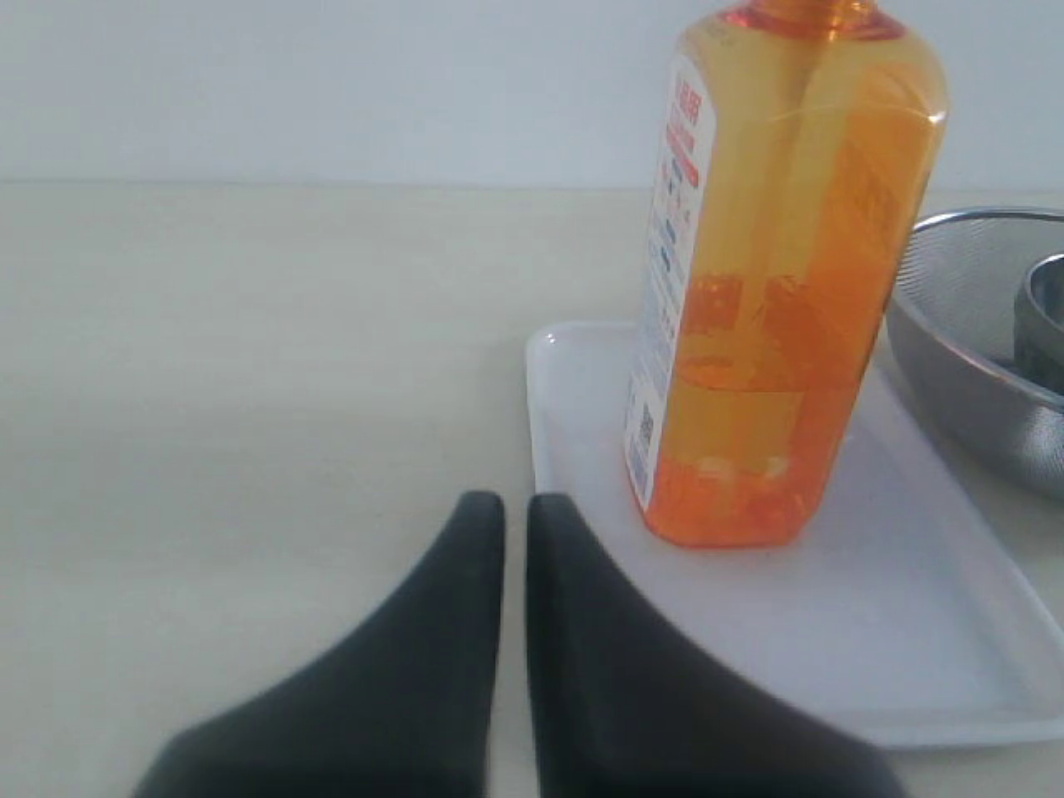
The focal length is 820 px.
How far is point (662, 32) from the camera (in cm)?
60.2
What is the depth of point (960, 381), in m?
0.359
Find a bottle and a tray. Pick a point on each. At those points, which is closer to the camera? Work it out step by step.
Bottle: pixel (807, 120), depth: about 24.9 cm
Tray: pixel (895, 624), depth: about 32.8 cm
Depths: 24.9 < 32.8
Closer: bottle
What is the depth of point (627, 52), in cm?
61.0
